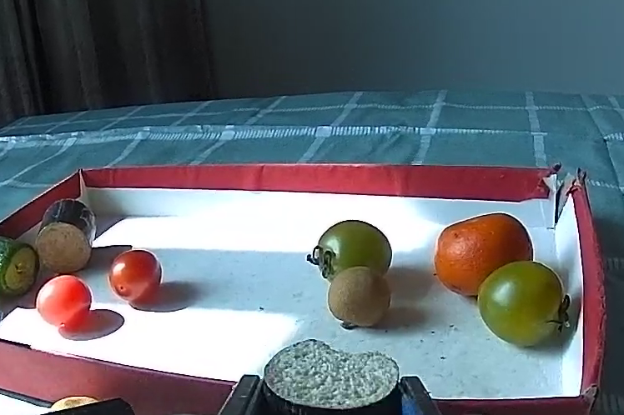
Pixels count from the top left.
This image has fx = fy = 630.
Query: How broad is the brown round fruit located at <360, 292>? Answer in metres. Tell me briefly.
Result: Just about 0.027 metres.
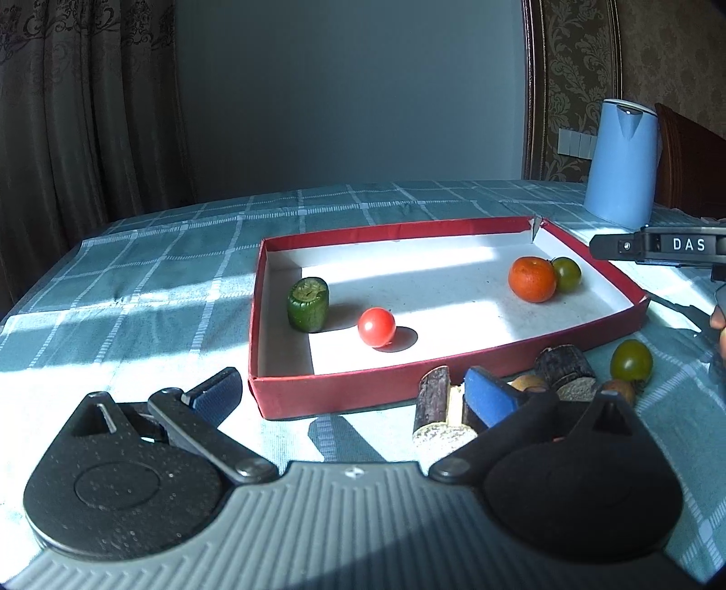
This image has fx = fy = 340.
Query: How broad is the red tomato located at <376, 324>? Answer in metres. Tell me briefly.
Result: Just about 0.025 metres.
